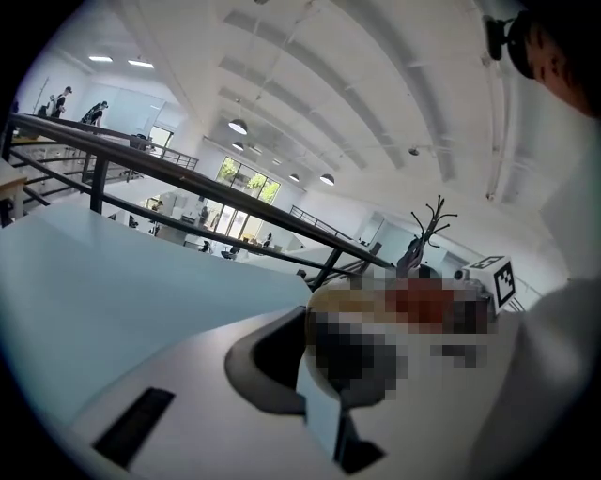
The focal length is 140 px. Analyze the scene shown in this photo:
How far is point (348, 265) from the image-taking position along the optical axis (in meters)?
3.638

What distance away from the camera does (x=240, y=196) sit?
0.562 m

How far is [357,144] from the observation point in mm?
3945

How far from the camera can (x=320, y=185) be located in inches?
261.61

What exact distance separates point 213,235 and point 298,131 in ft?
18.187

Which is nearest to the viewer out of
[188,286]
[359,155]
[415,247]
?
[188,286]

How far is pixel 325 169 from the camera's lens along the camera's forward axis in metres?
6.267

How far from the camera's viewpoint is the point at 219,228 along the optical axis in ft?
22.121

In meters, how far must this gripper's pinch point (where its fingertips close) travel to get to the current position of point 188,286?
0.409

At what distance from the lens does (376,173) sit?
14.929 ft

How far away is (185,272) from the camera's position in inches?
14.37

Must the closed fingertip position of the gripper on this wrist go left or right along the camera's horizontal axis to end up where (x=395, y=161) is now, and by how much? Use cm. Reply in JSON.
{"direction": "right", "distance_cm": 282.5}

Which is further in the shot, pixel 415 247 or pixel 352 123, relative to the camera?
pixel 352 123

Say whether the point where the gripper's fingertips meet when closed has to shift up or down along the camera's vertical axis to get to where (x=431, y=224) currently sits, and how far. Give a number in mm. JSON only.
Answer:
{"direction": "up", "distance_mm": 176}

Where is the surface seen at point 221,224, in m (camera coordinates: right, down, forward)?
(-4.241, -0.782, 6.754)

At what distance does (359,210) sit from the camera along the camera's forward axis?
16.080 ft

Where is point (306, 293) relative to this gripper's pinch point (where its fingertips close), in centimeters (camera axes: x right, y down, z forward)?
(0.9, 19.9, 52.1)

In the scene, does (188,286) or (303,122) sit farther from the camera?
(303,122)

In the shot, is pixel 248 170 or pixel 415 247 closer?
pixel 415 247

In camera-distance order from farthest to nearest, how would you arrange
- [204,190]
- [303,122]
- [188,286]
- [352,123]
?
1. [303,122]
2. [352,123]
3. [204,190]
4. [188,286]

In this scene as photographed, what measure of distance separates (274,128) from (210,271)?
6.038 meters

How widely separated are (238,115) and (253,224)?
16.649ft

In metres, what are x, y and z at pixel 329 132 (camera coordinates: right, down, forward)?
(0.830, -3.405, 3.845)

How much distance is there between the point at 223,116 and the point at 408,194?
7.603 metres

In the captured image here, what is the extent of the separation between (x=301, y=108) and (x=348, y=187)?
10.918 ft

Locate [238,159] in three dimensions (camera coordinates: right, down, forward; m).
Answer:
(-3.042, -3.808, 5.908)

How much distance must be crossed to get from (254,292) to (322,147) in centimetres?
587.9
